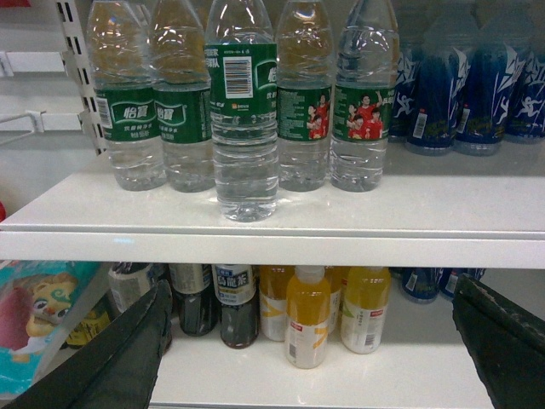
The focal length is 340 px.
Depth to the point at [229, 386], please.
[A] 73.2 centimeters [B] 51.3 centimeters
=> B
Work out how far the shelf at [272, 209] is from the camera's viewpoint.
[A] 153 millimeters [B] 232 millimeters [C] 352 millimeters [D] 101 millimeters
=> C
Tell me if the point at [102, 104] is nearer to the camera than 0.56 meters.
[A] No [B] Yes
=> B
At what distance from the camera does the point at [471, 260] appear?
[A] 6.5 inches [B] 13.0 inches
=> B
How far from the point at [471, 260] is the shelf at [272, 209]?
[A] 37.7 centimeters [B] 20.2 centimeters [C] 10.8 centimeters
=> B
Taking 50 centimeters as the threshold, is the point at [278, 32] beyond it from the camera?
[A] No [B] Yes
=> A
